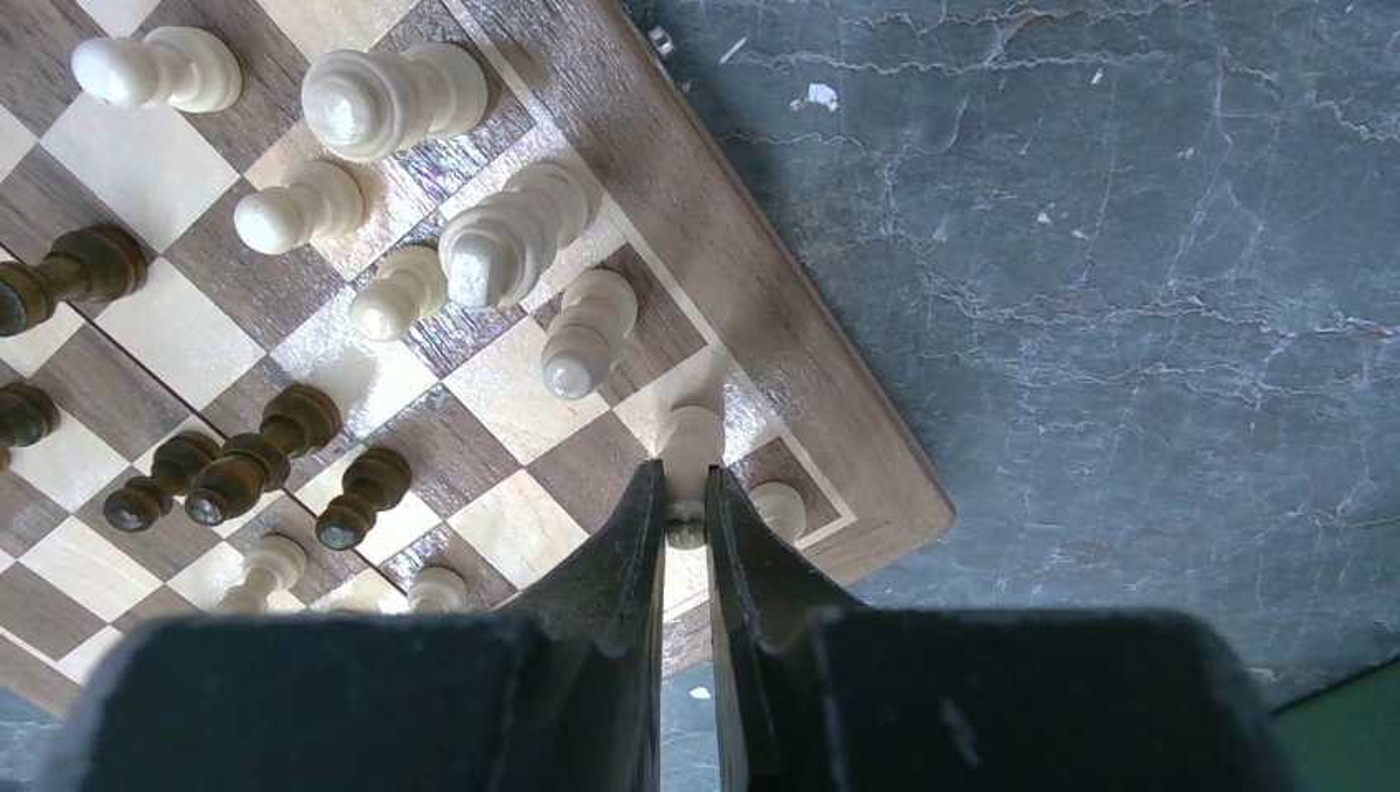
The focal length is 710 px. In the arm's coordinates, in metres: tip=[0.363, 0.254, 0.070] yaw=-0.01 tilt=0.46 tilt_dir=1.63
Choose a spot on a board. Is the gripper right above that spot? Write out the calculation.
Board: pixel (157, 363)
Where the gripper would land: (690, 432)
Gap right in the image ≈ -0.133 m
Gap up in the image ≈ 0.015 m
Image right, in the arm's axes = (cos(yaw), sin(yaw)) = (cos(-0.01), sin(-0.01)) = (1.000, -0.010)
Image up, in the arm's axes = (-sin(yaw), cos(yaw)) = (0.010, 1.000)
Move = gap right * image right + gap up * image up = -0.133 * (1.000, -0.010) + 0.015 * (0.010, 1.000) = (-0.133, 0.016) m
Goal = tip + move = (0.363, 0.254) + (-0.133, 0.016) = (0.230, 0.270) m
Distance to move = sqrt((-0.133)^2 + 0.016^2) = 0.134 m
Lined up (within 0.02 m)? 0.134 >= 0.02, so no
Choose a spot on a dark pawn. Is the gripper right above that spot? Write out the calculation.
Dark pawn: pixel (377, 477)
Where the gripper would land: (690, 432)
Gap right in the image ≈ -0.079 m
Gap up in the image ≈ -0.014 m
Image right, in the arm's axes = (cos(yaw), sin(yaw)) = (cos(-0.01), sin(-0.01)) = (1.000, -0.010)
Image up, in the arm's axes = (-sin(yaw), cos(yaw)) = (0.010, 1.000)
Move = gap right * image right + gap up * image up = -0.079 * (1.000, -0.010) + (-0.014) * (0.010, 1.000) = (-0.079, -0.013) m
Goal = tip + move = (0.363, 0.254) + (-0.079, -0.013) = (0.284, 0.241) m
Distance to move = sqrt((-0.079)^2 + (-0.013)^2) = 0.080 m
Lined up (within 0.02 m)? 0.080 >= 0.02, so no
